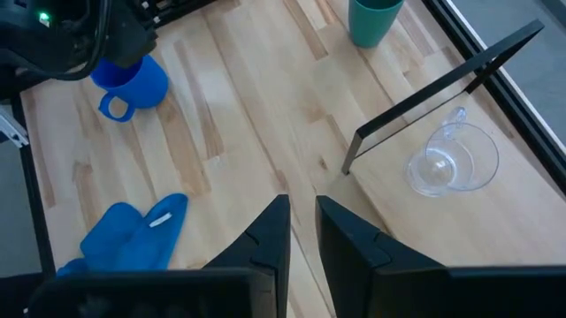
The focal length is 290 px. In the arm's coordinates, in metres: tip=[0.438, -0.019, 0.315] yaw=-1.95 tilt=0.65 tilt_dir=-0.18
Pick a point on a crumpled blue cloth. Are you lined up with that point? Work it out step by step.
Crumpled blue cloth: at (133, 234)
Going straight down, the gripper lands at: (321, 230)
Error right in the image: about -0.282 m
Error up in the image: about -0.008 m
Image right, in the arm's axes = (cos(yaw), sin(yaw)) = (cos(-1.95), sin(-1.95)) = (-0.370, -0.929)
Image up, in the arm's axes = (-sin(yaw), cos(yaw)) = (0.929, -0.370)
Move = error right * image right + error up * image up = -0.282 * (-0.370, -0.929) + (-0.008) * (0.929, -0.370) = (0.097, 0.265) m
New position = tip + move = (0.438, -0.019) + (0.097, 0.265) = (0.535, 0.246) m
Distance to move = sqrt(0.097^2 + 0.265^2) = 0.282 m
Lined up (within 0.02 m)? 0.282 >= 0.02, so no
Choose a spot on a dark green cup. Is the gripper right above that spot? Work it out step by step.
Dark green cup: at (373, 19)
Going straight down, the gripper lands at: (321, 230)
Error right in the image: about 0.082 m
Error up in the image: about 0.283 m
Image right, in the arm's axes = (cos(yaw), sin(yaw)) = (cos(-1.95), sin(-1.95)) = (-0.370, -0.929)
Image up, in the arm's axes = (-sin(yaw), cos(yaw)) = (0.929, -0.370)
Move = error right * image right + error up * image up = 0.082 * (-0.370, -0.929) + 0.283 * (0.929, -0.370) = (0.233, -0.181) m
New position = tip + move = (0.438, -0.019) + (0.233, -0.181) = (0.671, -0.200) m
Distance to move = sqrt(0.233^2 + (-0.181)^2) = 0.295 m
Lined up (within 0.02 m)? 0.295 >= 0.02, so no
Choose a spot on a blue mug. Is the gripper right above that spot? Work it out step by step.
Blue mug: at (133, 84)
Going straight down, the gripper lands at: (321, 230)
Error right in the image: about -0.265 m
Error up in the image: about 0.203 m
Image right, in the arm's axes = (cos(yaw), sin(yaw)) = (cos(-1.95), sin(-1.95)) = (-0.370, -0.929)
Image up, in the arm's axes = (-sin(yaw), cos(yaw)) = (0.929, -0.370)
Move = error right * image right + error up * image up = -0.265 * (-0.370, -0.929) + 0.203 * (0.929, -0.370) = (0.287, 0.171) m
New position = tip + move = (0.438, -0.019) + (0.287, 0.171) = (0.725, 0.152) m
Distance to move = sqrt(0.287^2 + 0.171^2) = 0.334 m
Lined up (within 0.02 m)? 0.334 >= 0.02, so no
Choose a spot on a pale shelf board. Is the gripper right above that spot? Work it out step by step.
Pale shelf board: at (424, 230)
Going straight down, the gripper lands at: (321, 230)
Error right in the image: about 0.129 m
Error up in the image: about -0.001 m
Image right, in the arm's axes = (cos(yaw), sin(yaw)) = (cos(-1.95), sin(-1.95)) = (-0.370, -0.929)
Image up, in the arm's axes = (-sin(yaw), cos(yaw)) = (0.929, -0.370)
Move = error right * image right + error up * image up = 0.129 * (-0.370, -0.929) + (-0.001) * (0.929, -0.370) = (-0.049, -0.119) m
New position = tip + move = (0.438, -0.019) + (-0.049, -0.119) = (0.389, -0.138) m
Distance to move = sqrt((-0.049)^2 + (-0.119)^2) = 0.129 m
Lined up (within 0.02 m)? 0.129 >= 0.02, so no
